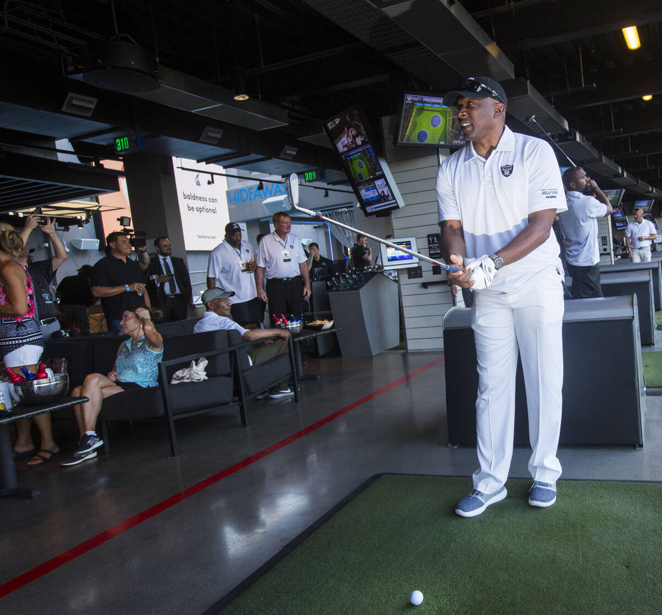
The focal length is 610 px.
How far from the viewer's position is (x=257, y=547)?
271 cm

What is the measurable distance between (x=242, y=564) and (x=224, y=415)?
118 inches

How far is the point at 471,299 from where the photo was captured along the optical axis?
3156 mm

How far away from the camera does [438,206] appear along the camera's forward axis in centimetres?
286

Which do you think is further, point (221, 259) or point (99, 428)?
point (221, 259)

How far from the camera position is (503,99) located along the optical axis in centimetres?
275

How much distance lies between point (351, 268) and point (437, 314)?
146 inches

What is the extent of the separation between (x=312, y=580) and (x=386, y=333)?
21.2 ft

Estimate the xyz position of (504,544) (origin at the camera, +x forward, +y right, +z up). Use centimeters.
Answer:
(241, 69, -94)

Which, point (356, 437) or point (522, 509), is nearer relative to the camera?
point (522, 509)

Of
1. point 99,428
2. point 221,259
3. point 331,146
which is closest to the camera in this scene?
point 99,428

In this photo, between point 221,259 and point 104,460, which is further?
point 221,259

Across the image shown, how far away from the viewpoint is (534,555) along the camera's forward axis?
2301mm

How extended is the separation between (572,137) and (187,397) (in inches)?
359

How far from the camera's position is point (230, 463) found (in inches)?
159

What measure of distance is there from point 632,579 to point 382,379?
14.3 feet

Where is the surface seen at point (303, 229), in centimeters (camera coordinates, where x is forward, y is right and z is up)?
(2578, -118, 330)

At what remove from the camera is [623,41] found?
9.22 meters

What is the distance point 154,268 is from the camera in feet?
28.0

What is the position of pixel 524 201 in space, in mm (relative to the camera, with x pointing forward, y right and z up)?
(2701, 859, 470)

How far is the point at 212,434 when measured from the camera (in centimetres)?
482

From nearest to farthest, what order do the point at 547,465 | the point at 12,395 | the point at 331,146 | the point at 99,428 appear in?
the point at 547,465, the point at 12,395, the point at 99,428, the point at 331,146

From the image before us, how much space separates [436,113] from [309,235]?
19.1 meters
